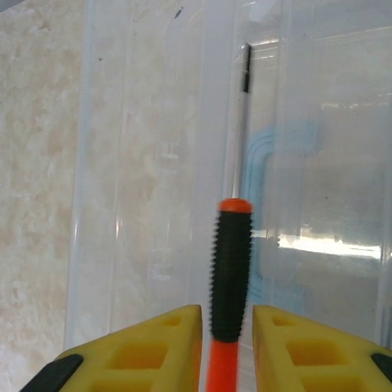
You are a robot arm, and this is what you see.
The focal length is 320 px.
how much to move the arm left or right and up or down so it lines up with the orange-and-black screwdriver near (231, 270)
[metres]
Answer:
0.001 right, 0.004 up
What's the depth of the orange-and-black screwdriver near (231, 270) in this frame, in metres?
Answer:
0.108
